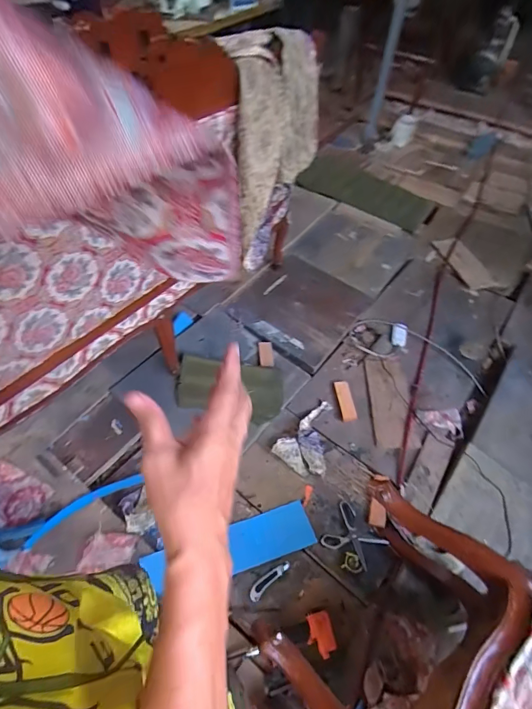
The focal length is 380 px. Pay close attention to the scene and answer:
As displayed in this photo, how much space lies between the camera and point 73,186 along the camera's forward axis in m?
0.19

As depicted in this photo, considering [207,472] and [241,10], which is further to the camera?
[241,10]

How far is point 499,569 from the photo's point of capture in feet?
2.35

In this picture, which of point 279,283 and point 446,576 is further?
point 279,283

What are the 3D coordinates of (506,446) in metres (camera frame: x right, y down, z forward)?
(0.913, 0.350, 1.444)

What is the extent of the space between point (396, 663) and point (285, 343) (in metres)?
1.15

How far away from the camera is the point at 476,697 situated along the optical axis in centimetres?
56.3

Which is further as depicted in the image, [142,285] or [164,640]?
[142,285]

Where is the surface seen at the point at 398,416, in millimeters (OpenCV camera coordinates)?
(534, 248, 1530)

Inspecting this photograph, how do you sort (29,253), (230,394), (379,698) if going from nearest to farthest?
(230,394) < (29,253) < (379,698)

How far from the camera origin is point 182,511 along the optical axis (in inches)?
11.45

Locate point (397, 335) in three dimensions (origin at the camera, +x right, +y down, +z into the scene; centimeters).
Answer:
(61.6, -9.1, 178.3)

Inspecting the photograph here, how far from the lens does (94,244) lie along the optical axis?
88.5cm

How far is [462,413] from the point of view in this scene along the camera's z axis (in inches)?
62.68

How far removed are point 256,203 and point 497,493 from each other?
1310mm

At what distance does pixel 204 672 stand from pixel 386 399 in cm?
142.6

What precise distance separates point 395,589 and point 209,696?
1.11 m

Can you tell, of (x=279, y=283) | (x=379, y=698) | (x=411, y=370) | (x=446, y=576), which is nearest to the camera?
(x=379, y=698)

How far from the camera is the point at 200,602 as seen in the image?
0.27 meters

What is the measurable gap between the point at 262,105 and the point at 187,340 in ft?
3.28

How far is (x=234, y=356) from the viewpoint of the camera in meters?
0.35

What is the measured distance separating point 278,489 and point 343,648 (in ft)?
1.58

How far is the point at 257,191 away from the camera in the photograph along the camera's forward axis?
112.5 centimetres
